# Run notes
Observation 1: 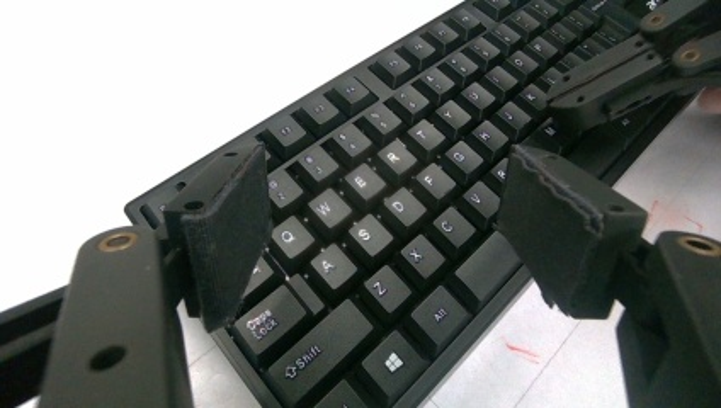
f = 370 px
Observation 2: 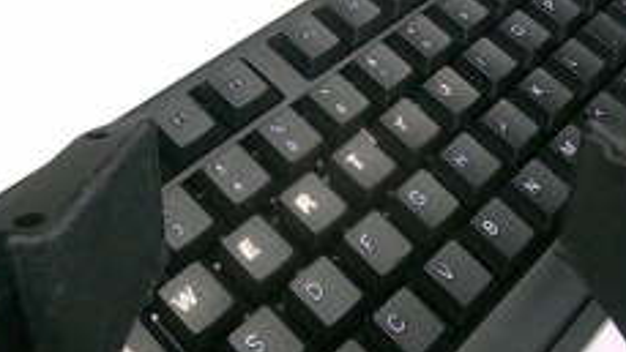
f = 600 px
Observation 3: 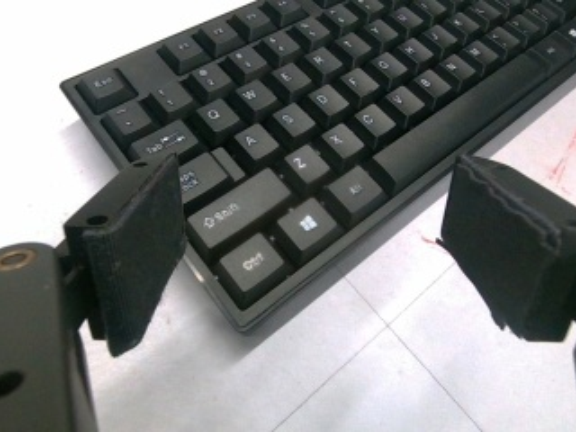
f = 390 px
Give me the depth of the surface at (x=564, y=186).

Around 17.8 cm.

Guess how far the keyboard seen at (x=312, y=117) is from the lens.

Around 16.4 cm.

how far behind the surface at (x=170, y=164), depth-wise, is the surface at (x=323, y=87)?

Around 6.8 cm.

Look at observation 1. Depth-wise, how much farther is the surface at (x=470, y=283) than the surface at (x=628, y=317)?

Around 6.9 cm.

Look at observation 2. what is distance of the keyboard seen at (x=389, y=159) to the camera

Around 16.0 cm.

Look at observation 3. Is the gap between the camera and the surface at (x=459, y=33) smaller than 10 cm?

No.

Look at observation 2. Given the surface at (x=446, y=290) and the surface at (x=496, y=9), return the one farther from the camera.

The surface at (x=496, y=9).

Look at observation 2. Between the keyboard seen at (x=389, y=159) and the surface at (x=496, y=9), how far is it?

Around 7.3 cm.

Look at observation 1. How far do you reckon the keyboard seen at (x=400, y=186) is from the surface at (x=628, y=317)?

Around 9.9 cm.

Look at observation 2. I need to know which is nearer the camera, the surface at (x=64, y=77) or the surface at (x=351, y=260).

The surface at (x=351, y=260).

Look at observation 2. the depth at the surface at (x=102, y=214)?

Around 8.6 cm.

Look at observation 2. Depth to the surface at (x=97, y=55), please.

Around 19.4 cm.

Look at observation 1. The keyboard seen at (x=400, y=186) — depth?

Around 15.8 cm.

